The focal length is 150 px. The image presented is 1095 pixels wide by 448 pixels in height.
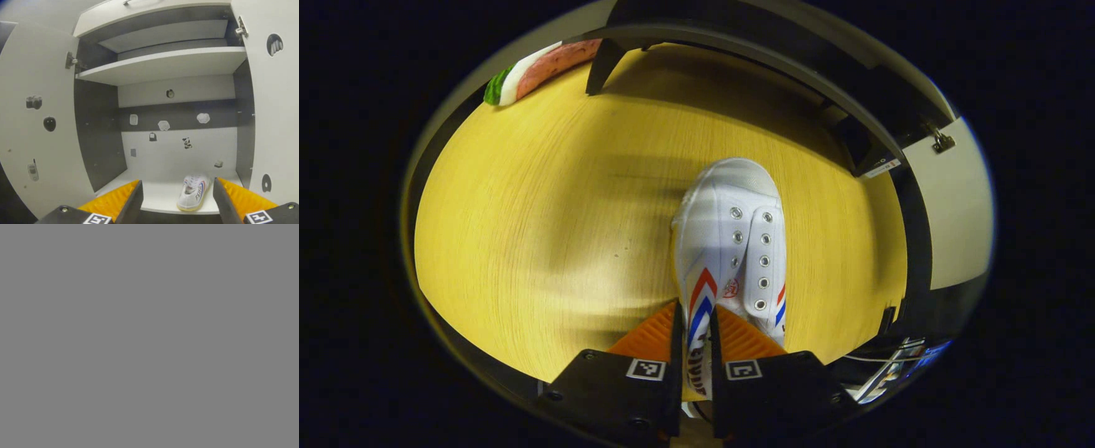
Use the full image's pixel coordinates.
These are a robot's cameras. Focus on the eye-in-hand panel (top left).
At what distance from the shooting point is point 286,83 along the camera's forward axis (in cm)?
11.4

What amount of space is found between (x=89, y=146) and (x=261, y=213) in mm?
468

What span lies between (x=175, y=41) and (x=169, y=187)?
24.50 inches

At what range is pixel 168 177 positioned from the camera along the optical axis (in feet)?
1.694

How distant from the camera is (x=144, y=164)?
0.611m

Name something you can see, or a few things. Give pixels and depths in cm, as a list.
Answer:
- bottom shelf (152, 192): 41.7 cm
- cabinet (167, 66): 39.3 cm

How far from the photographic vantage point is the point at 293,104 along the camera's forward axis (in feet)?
0.344

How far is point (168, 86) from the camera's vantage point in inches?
22.59

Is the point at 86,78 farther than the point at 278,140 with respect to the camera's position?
Yes

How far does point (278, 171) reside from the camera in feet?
0.425

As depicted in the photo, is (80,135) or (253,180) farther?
(80,135)

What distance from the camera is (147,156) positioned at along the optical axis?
1.982ft

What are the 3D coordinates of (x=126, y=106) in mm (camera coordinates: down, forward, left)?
(-27, 633, 100)

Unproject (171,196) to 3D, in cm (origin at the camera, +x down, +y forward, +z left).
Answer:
(29.4, 38.2, -5.7)

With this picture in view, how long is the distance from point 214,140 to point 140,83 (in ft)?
1.307

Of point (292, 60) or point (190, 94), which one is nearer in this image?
point (292, 60)

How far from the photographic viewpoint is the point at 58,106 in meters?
0.335
